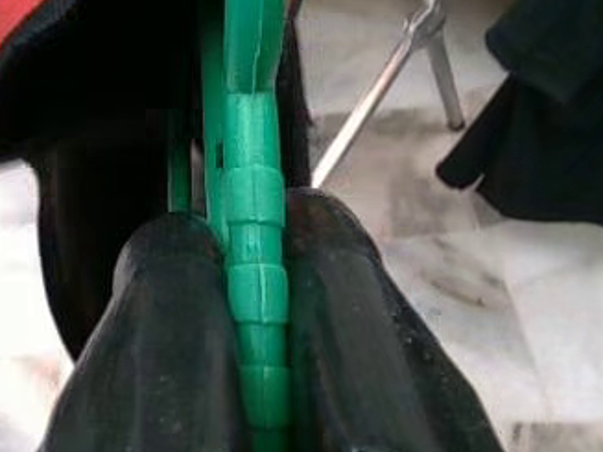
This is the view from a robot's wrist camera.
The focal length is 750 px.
So how far away from us is the spot at pixel (196, 251) in this picture in millimetres?
73

How far is the spot at pixel (406, 356) from me, looking through this camera in millimetres?
64

If you stretched a string from the spot at pixel (461, 150) straight to the spot at pixel (406, 356), how long would it be in millimetres?
1009

Please report the distance between the lens and the spot at pixel (541, 168). Use millimetres.
1002

The spot at pixel (461, 150) — depth in millimetres?
1047

